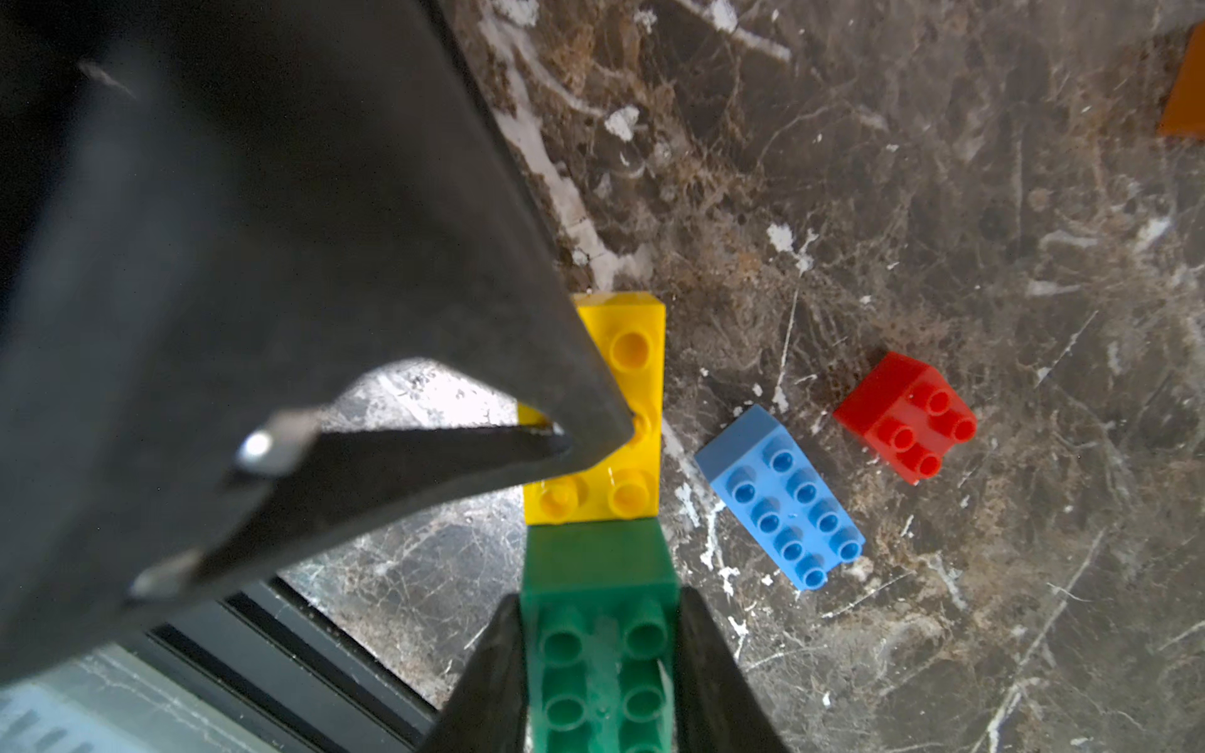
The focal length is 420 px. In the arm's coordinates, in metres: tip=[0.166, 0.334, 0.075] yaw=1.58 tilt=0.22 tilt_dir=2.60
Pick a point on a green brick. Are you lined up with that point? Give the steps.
Green brick: at (599, 651)
Where the gripper would land: (603, 616)
Offset right in the picture ≈ -0.002 m
Offset up in the picture ≈ 0.002 m
Picture right, in the arm's axes = (cos(yaw), sin(yaw)) = (cos(1.58), sin(1.58)) = (-0.009, 1.000)
Picture up, in the arm's axes = (-sin(yaw), cos(yaw)) = (-1.000, -0.009)
Move = offset right * picture right + offset up * picture up = -0.002 * (-0.009, 1.000) + 0.002 * (-1.000, -0.009) = (-0.002, -0.002) m
Target = tip + move = (0.166, 0.334) + (-0.002, -0.002) = (0.164, 0.332) m
Length of the move = sqrt((-0.002)^2 + (-0.002)^2) = 0.003 m
Lined up (within 0.02 m)? 0.003 < 0.02, so yes
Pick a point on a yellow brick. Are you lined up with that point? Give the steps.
Yellow brick: at (636, 352)
Where the gripper would land: (603, 616)
Offset right in the picture ≈ 0.008 m
Offset up in the picture ≈ 0.055 m
Picture right, in the arm's axes = (cos(yaw), sin(yaw)) = (cos(1.58), sin(1.58)) = (-0.009, 1.000)
Picture up, in the arm's axes = (-sin(yaw), cos(yaw)) = (-1.000, -0.009)
Move = offset right * picture right + offset up * picture up = 0.008 * (-0.009, 1.000) + 0.055 * (-1.000, -0.009) = (-0.055, 0.008) m
Target = tip + move = (0.166, 0.334) + (-0.055, 0.008) = (0.111, 0.342) m
Length of the move = sqrt((-0.055)^2 + 0.008^2) = 0.056 m
Lined up (within 0.02 m)? 0.056 >= 0.02, so no
